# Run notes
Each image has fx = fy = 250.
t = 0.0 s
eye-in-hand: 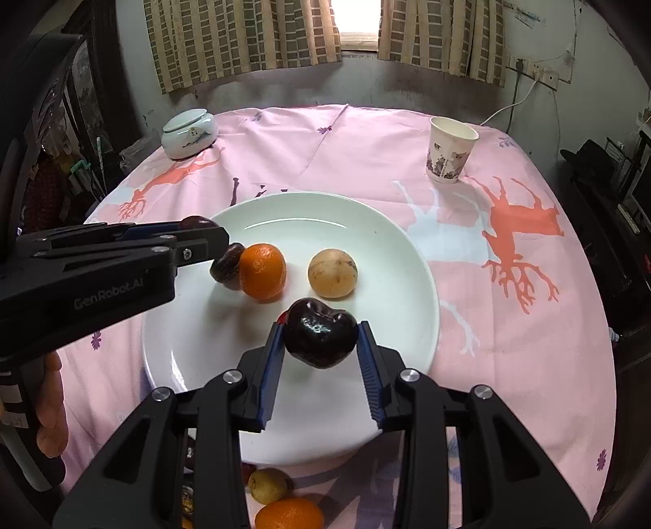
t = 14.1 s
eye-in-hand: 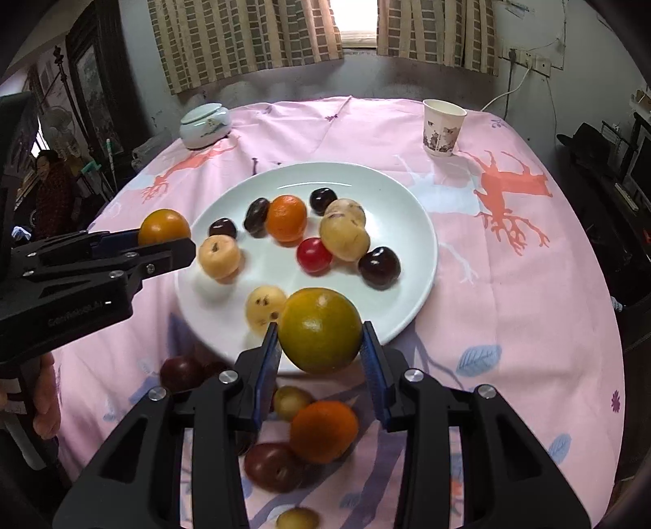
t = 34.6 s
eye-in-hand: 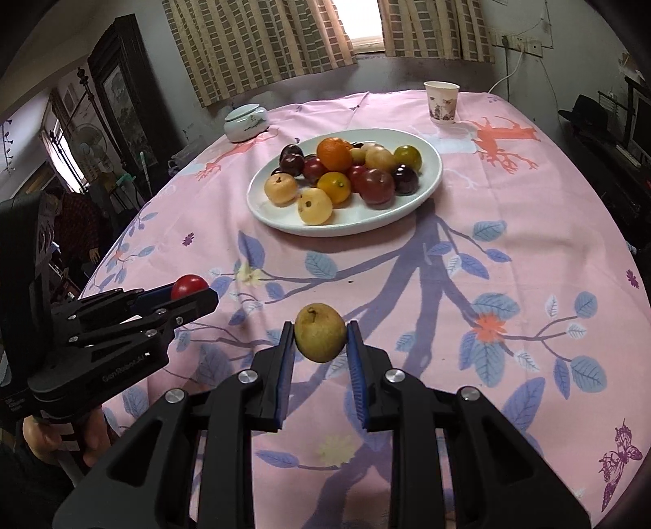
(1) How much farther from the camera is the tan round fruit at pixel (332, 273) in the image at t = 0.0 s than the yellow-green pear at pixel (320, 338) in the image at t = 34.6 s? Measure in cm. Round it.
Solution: 9 cm
